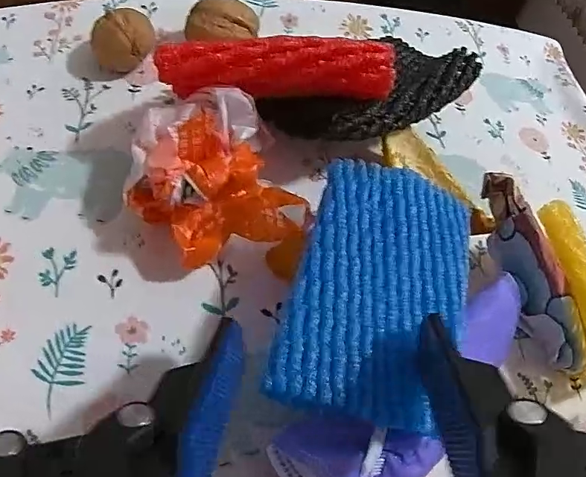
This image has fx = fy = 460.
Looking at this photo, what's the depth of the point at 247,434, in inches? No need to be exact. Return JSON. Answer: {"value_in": 5}
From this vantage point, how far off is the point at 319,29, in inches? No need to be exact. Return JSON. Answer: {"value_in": 10}
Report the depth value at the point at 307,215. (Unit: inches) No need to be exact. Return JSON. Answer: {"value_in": 6}
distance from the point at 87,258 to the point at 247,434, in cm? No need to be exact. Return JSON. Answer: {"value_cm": 8}
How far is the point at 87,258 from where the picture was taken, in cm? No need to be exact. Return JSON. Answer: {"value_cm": 16}
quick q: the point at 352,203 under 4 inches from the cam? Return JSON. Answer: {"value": false}
